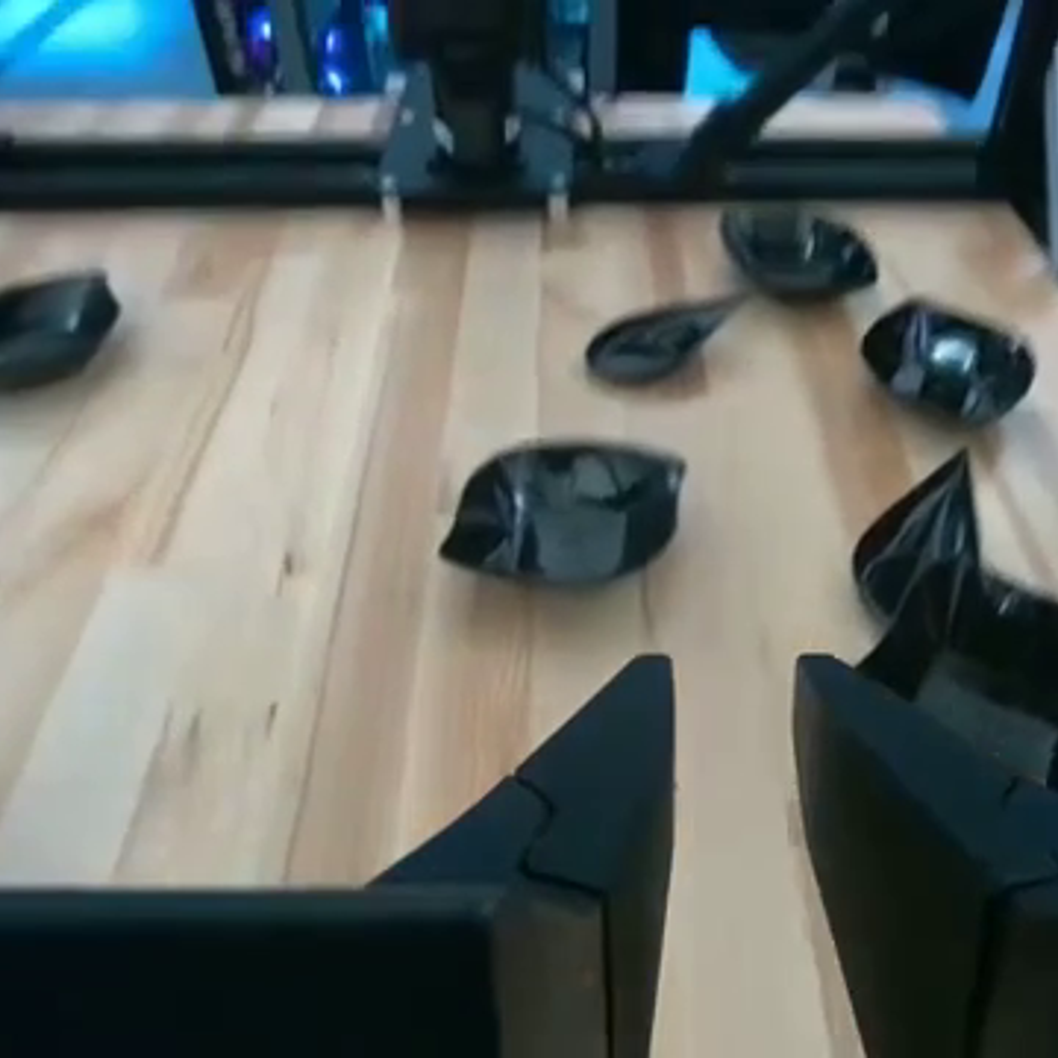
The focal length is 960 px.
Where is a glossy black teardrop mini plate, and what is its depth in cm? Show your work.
Pixel: (571, 501)
Opposite edges: (462, 499), (675, 525)
Apparent size = sqrt((675 - 462)^2 + (525 - 499)^2) = 215 px
Actual size ≈ 8.7 cm
Depth = focal length * actual size / apparent size = 960 * 8.7 / 215 = 38.8 cm
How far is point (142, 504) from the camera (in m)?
0.421
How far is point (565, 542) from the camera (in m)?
0.376
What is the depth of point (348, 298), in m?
0.547
